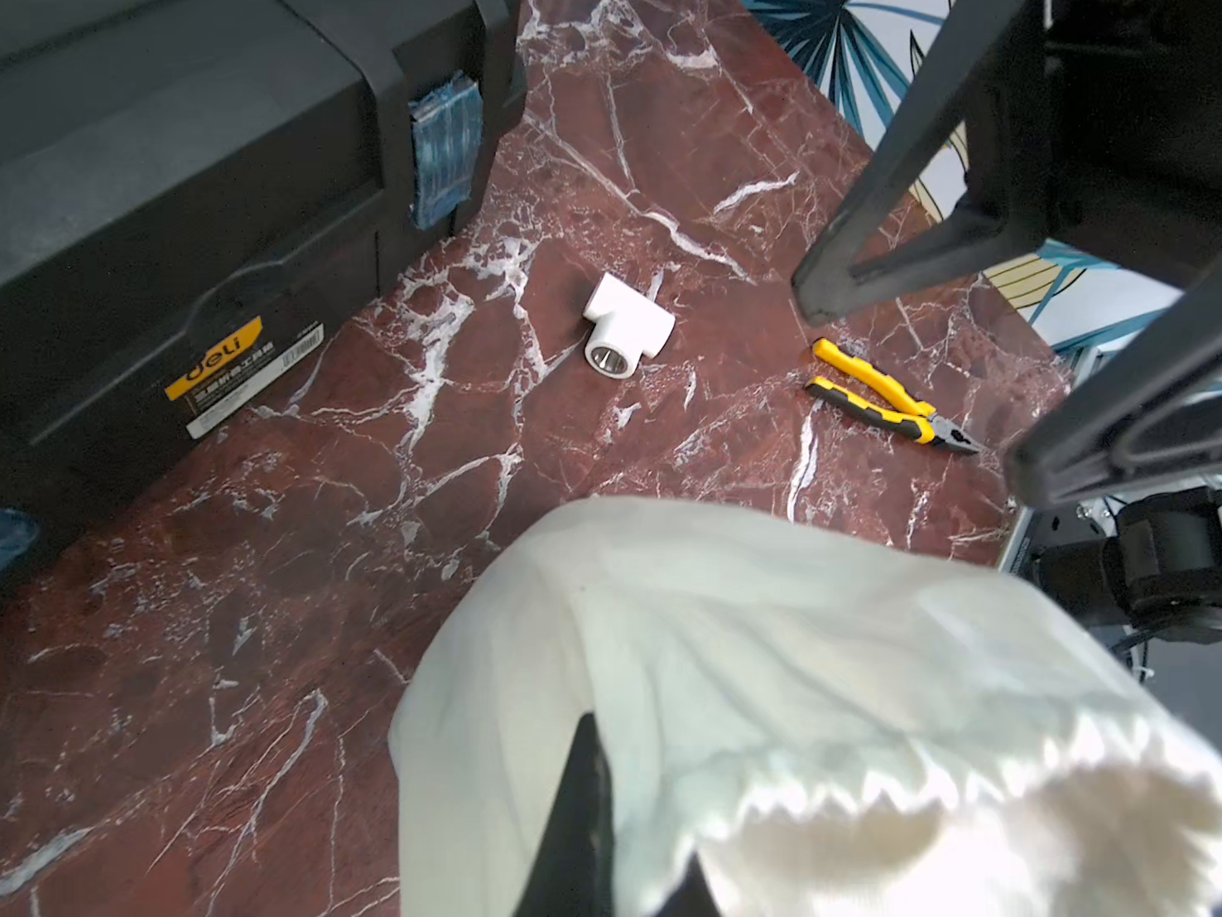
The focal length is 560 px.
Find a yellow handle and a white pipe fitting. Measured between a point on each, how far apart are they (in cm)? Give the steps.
Yellow handle: at (825, 349), depth ≈ 48.7 cm
White pipe fitting: at (632, 331), depth ≈ 39.4 cm
Difference in the image plane ≈ 17.2 cm
Depth difference = 48.7 − 39.4 = 9.3 cm
Total distance = √(difference in the image plane² + depth difference²) = √(17.2² + 9.3²) = 19.6 cm
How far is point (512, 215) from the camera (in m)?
0.434
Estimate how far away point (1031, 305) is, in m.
0.672
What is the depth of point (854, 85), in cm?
66.5
